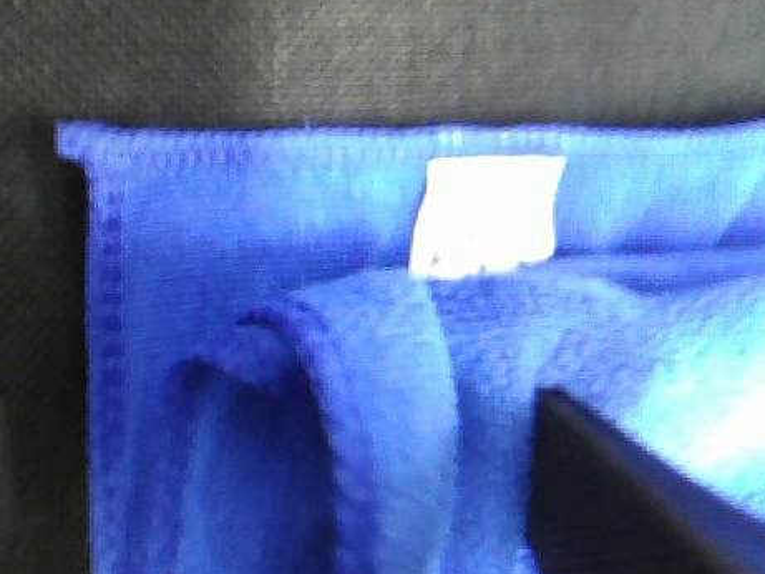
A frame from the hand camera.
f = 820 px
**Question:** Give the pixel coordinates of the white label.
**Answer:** (485,213)

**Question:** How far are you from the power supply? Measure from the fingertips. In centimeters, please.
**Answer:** No power supply in this image

